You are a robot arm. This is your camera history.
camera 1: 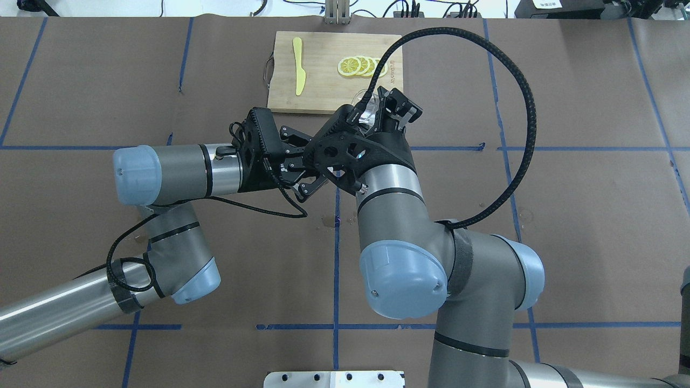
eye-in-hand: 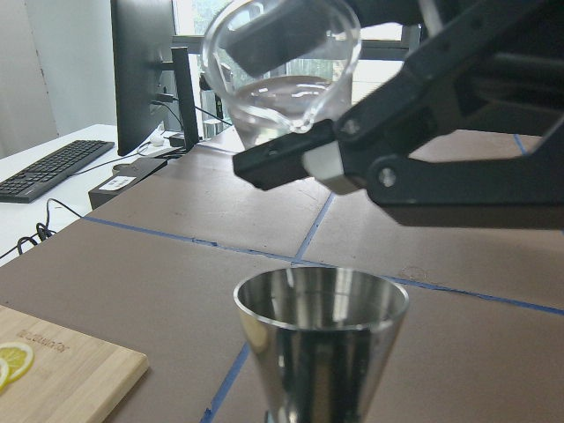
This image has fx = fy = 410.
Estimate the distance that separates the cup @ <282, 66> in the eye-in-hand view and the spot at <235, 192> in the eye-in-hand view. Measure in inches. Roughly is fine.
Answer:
27 inches
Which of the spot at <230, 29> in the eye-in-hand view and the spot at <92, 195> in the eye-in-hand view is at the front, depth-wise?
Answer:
The spot at <230, 29> in the eye-in-hand view
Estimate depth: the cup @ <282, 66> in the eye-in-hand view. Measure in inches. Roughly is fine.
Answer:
6 inches
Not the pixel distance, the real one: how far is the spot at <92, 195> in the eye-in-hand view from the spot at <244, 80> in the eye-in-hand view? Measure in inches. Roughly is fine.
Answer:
34 inches
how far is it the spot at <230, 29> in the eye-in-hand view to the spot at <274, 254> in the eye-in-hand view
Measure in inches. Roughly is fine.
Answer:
20 inches
